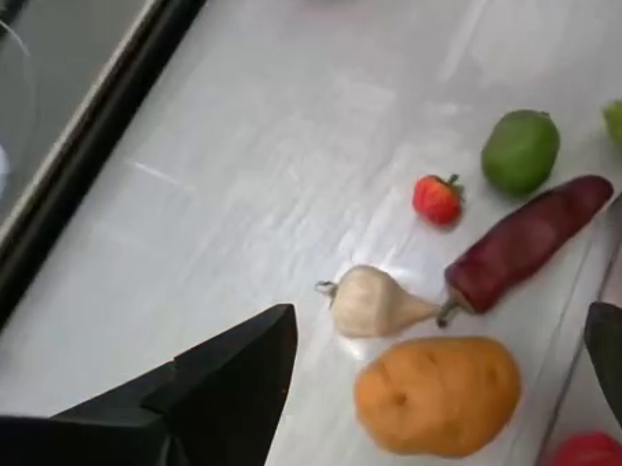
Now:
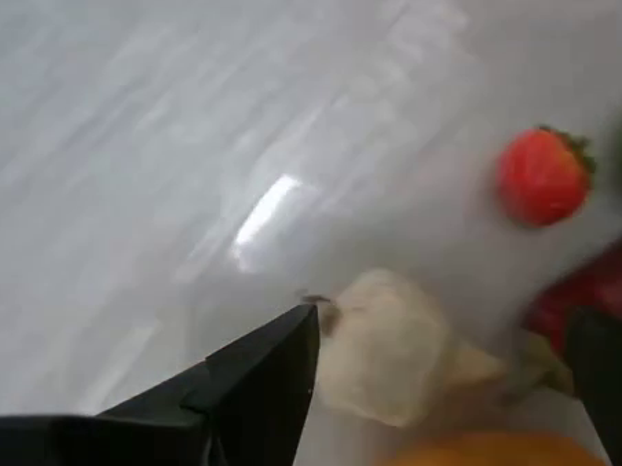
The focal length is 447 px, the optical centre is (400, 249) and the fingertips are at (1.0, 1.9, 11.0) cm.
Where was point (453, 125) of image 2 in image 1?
[391, 182]
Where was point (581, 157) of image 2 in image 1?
[451, 186]
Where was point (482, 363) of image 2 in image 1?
[419, 304]
